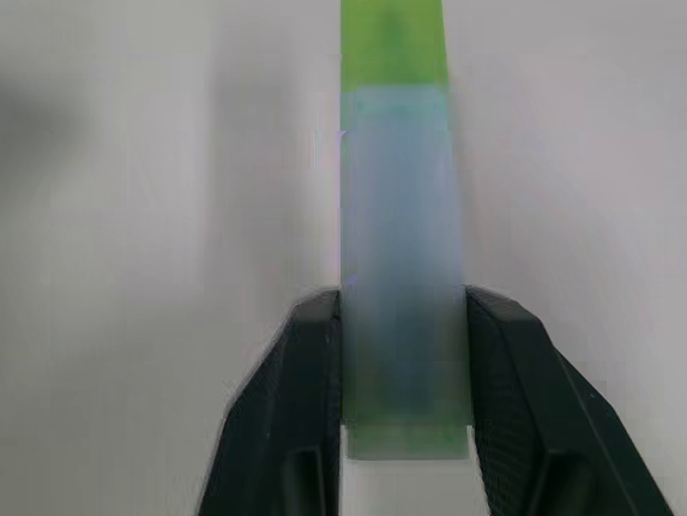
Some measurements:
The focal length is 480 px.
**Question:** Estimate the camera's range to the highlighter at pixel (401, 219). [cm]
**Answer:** The highlighter at pixel (401, 219) sits about 9.0 centimetres away.

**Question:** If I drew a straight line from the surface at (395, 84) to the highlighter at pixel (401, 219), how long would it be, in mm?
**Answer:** roughly 29 millimetres

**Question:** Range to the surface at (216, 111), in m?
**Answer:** It's 0.160 metres away.

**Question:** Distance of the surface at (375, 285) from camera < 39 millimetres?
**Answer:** No

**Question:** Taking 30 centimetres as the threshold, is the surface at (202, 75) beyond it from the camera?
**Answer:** No

